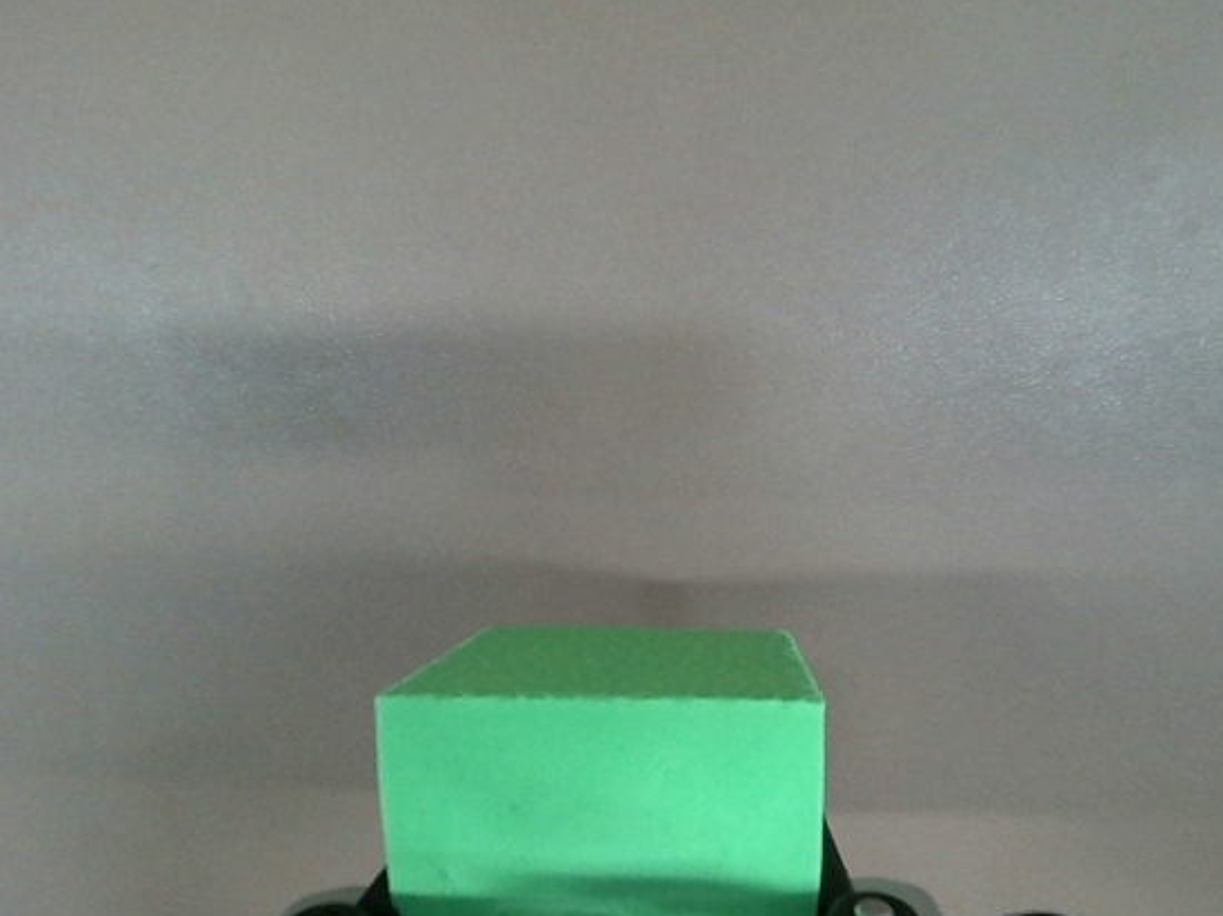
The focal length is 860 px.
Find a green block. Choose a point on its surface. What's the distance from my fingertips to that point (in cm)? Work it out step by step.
Where the fingertips would meet: pixel (624, 830), depth ≈ 16.4 cm
Green block: pixel (603, 792), depth ≈ 11.2 cm
Forward = object depth − fingertip depth = 11.2 − 16.4 = -5.2 cm
Right of the fingertips ≈ 0.1 cm
Down from the fingertips ≈ -2.4 cm
Straight-line distance = √(forward² + right² + down²) = √((-5.2)² + 0.1² + (-2.4)²) = 5.7 cm
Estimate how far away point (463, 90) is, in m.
0.199
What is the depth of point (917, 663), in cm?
21.7
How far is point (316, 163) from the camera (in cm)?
20.4
